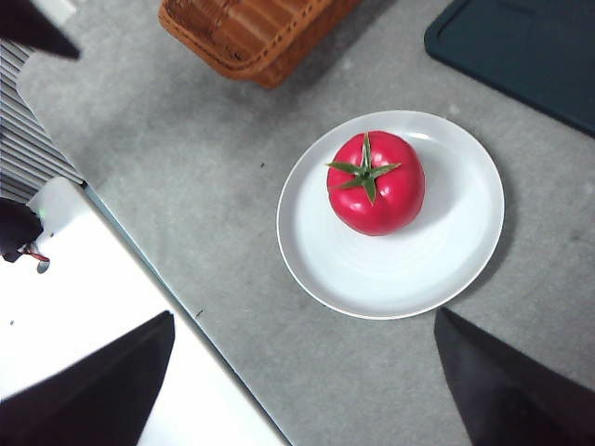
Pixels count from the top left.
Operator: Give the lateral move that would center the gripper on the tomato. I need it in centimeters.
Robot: right 5.0
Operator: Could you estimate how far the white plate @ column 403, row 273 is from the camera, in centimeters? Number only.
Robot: 33.6
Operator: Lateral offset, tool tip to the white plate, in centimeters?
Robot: right 7.9
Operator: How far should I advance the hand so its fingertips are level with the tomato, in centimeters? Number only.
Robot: 19.0
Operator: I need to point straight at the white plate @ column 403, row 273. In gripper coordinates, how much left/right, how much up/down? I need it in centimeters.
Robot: right 7.9 / down 8.8
